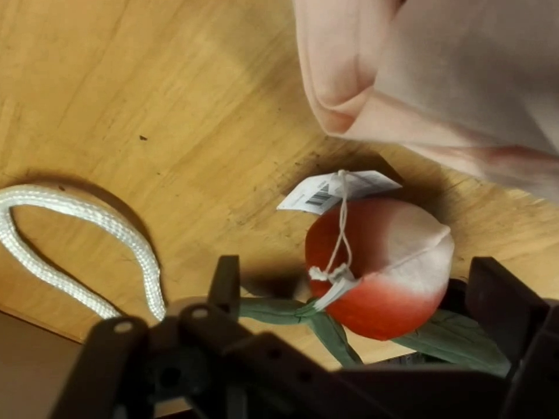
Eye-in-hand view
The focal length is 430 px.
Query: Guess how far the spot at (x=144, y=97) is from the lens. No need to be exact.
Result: roughly 23 centimeters
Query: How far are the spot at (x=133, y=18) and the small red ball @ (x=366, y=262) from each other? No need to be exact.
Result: roughly 16 centimeters
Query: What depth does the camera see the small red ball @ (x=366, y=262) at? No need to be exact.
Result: roughly 20 centimeters
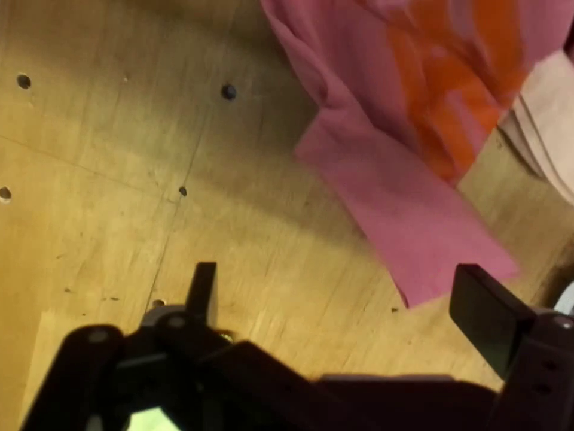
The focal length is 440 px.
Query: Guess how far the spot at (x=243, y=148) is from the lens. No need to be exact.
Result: roughly 28 centimeters
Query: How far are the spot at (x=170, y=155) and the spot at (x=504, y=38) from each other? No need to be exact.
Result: roughly 19 centimeters
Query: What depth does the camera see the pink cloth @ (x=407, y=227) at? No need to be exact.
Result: roughly 26 centimeters
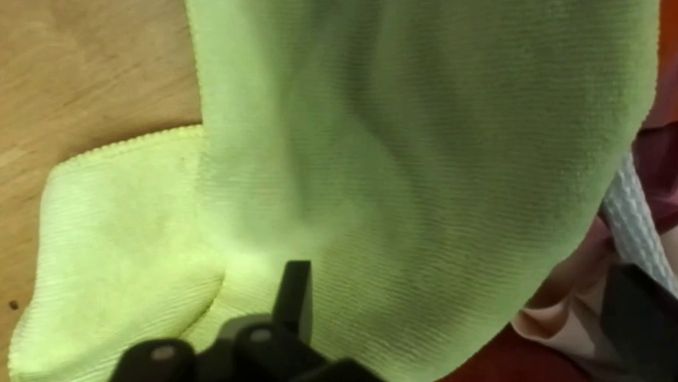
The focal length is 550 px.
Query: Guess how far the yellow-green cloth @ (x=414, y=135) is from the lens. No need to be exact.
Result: roughly 17 centimeters
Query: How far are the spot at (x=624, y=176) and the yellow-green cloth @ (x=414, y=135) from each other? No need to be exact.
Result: roughly 7 centimeters
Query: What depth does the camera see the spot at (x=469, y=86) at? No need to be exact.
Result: roughly 15 centimeters
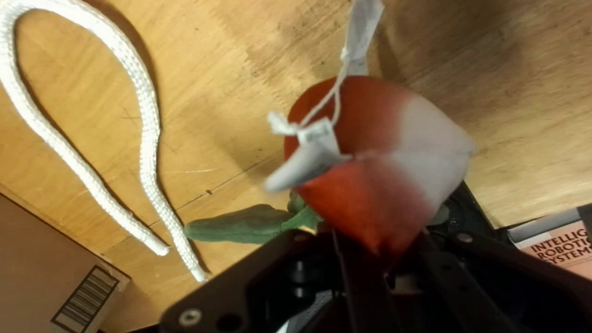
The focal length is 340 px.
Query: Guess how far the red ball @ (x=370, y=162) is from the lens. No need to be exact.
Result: roughly 10 centimeters
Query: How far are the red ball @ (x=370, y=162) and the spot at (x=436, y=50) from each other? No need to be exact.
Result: roughly 13 centimeters
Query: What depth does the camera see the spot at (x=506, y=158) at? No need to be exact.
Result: roughly 23 centimeters
